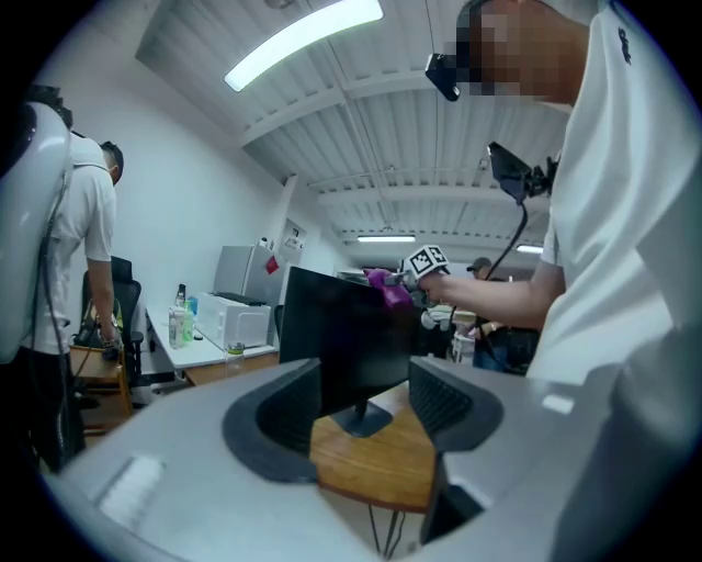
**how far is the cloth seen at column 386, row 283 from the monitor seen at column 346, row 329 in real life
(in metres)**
0.191

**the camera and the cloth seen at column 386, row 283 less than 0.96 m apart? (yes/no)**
Yes.

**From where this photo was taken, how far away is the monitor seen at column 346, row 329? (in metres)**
0.395

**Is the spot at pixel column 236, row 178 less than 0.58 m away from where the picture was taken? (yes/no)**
No.

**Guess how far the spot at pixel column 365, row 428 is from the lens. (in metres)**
0.403

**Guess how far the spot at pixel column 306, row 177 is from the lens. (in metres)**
2.192

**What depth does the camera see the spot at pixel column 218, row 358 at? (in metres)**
0.579

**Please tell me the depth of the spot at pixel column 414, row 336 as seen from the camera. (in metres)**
0.617

